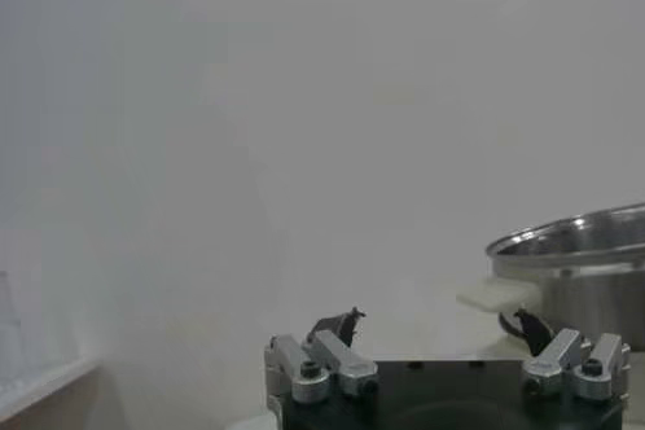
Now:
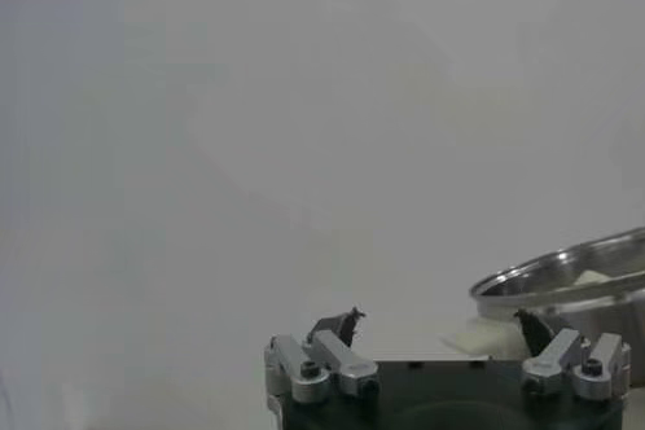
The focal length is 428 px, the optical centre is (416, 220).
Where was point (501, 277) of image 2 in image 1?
[517, 238]
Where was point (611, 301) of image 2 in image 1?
[630, 267]
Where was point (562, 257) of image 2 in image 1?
[579, 222]
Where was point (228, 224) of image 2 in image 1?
[237, 170]
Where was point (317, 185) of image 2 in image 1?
[329, 136]
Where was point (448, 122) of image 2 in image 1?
[466, 80]
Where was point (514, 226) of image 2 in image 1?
[524, 191]
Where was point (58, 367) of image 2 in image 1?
[67, 299]
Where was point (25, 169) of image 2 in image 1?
[31, 98]
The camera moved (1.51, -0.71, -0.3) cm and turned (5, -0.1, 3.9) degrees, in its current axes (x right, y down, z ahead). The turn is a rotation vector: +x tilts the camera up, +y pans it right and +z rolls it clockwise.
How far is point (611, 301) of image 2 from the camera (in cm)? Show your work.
Same point in image 1: (630, 267)
Lens distortion: small
Without the rotation = (630, 267) rotated by (-5, 0.1, -3.9) degrees = (638, 290)
Disparity in x = 638 − 611 = 27 px
Pixels from centre = 638 − 416 = 222 px
Depth = (focal length × move right − pixels from centre × move ahead) / disparity = (428 × 1.51 − 222 × (-0.3)) / 27 = (646.28 − (-66.6)) / 27 = 712.88 / 27 = 26.4 cm
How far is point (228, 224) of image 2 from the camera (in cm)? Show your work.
Same point in image 1: (237, 170)
Lens distortion: small
Without the rotation = (237, 170) rotated by (-5, 0.1, -3.9) degrees = (237, 220)
Disparity in x = 237 − 228 = 9 px, too small to triangulate
Depth ≈ 67.4 cm
